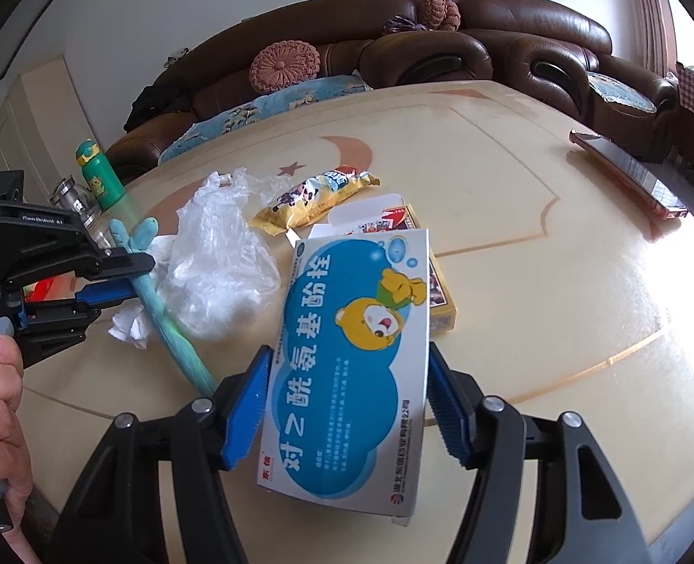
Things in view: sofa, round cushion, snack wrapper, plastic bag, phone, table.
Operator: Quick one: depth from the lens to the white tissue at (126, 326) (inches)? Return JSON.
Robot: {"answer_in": 6.4}
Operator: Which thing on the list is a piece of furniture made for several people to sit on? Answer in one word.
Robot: Sofa
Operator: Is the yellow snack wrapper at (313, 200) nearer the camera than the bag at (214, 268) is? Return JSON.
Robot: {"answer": false}
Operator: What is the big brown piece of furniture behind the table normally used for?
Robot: Sitting and relaxing
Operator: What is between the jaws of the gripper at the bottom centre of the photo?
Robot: A blue and white medicine box
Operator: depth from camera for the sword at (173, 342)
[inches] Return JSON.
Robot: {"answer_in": 5.6}
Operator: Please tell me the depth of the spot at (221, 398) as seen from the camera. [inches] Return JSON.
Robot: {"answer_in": 3.1}
